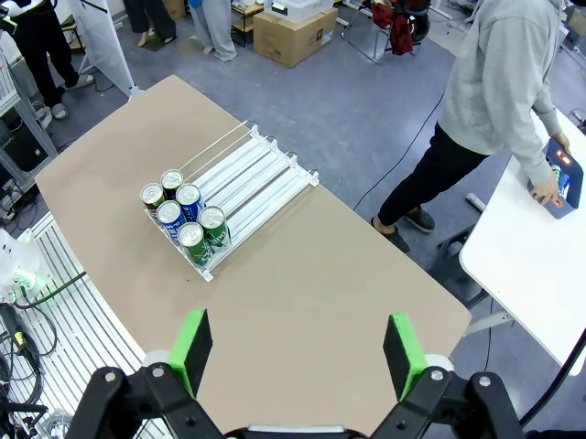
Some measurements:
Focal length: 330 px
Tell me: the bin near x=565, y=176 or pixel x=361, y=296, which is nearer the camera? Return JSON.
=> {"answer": "pixel x=361, y=296"}
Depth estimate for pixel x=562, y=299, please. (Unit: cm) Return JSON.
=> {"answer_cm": 73.9}
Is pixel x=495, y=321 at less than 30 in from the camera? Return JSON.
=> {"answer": false}
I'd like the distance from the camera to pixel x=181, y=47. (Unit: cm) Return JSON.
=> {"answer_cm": 237.0}
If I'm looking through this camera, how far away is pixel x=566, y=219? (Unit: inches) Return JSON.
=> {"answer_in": 34.5}
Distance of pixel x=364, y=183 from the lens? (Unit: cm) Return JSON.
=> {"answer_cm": 192.6}
